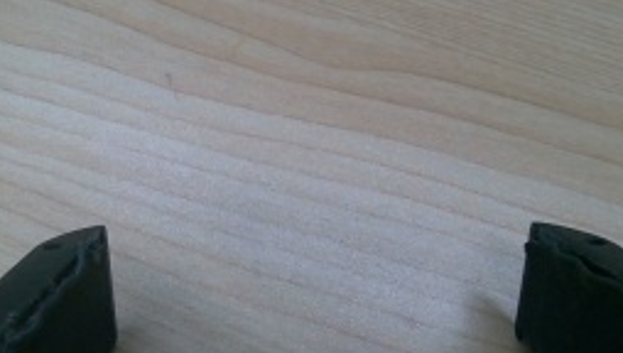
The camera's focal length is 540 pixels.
Query: What's the length of the vector from the point at column 94, row 302 to the point at column 266, row 155 (mm)?
Result: Roughly 58 mm
Query: how about the point at column 116, row 231, is it farther than 80 mm from the camera
Return a boolean.
Result: True
Query: How much distance lies between the point at column 494, row 35 and the point at column 344, row 273, point to point (mm)?
Result: Roughly 83 mm
Query: Report the point-to-point distance between the point at column 116, row 231 and the point at column 239, row 212. [mm]
Result: Roughly 27 mm
